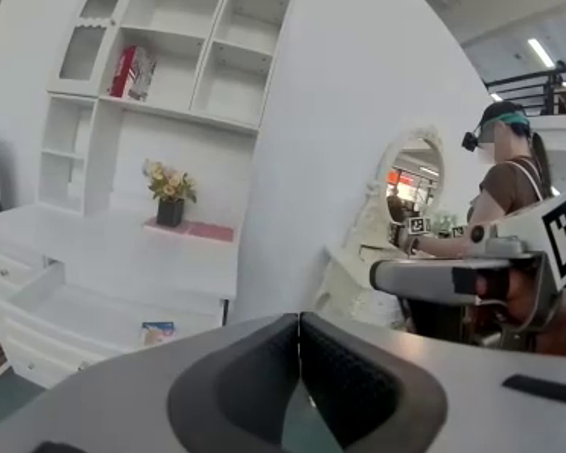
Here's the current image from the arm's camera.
**How far does the camera sit from the point at (332, 280)? Use a full sentence.**
The estimated depth of the point at (332, 280) from the camera is 1199 millimeters.

**What's the depth to the point at (335, 155)? Use a full sentence.**
As far as I can tell, the point at (335, 155) is 1193 millimeters from the camera.

**Tell me how far into the scene the point at (298, 174) sits, measured from the camera. Use a full sentence.**
From the lens, the point at (298, 174) is about 1185 millimeters away.

